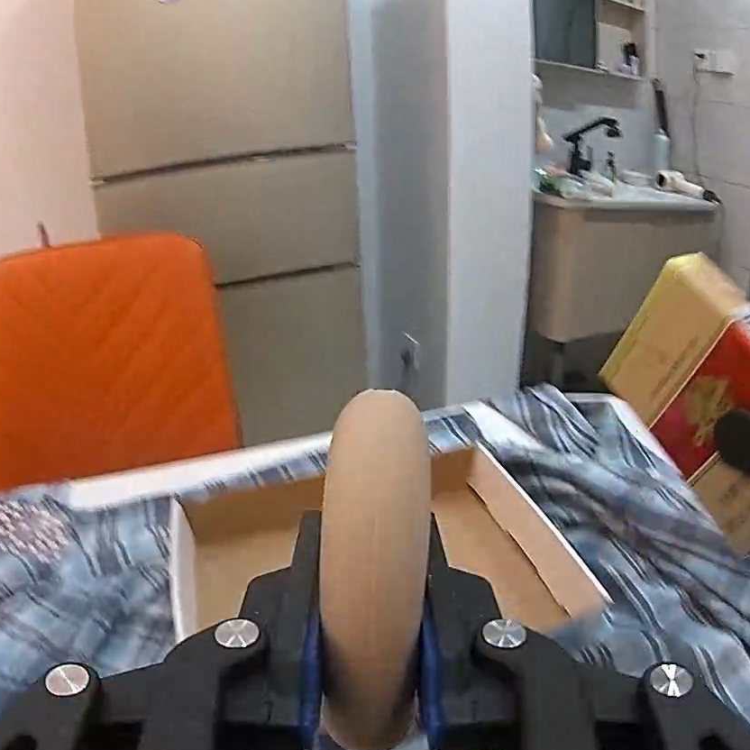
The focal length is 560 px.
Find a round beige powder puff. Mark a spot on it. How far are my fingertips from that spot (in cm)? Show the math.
Where the fingertips would meet: pixel (359, 529), depth: about 13.1 cm
Round beige powder puff: pixel (374, 505), depth: about 8.5 cm
Ahead = object depth - fingertip depth = 8.5 - 13.1 = -4.6 cm
Right of the fingertips: about 0.2 cm
Down from the fingertips: about -1.6 cm
Distance = sqrt(ahead^2 + right^2 + down^2) = sqrt((-4.6)^2 + 0.2^2 + (-1.6)^2) = 4.9 cm
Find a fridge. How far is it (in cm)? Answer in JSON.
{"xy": [219, 99], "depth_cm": 89.4}
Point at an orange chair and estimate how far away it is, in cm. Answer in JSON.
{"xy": [102, 370], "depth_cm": 63.4}
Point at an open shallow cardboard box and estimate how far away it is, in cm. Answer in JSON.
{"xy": [507, 550], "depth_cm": 38.0}
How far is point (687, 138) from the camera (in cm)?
168.6
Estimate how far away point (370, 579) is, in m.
0.080
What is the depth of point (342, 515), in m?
0.086
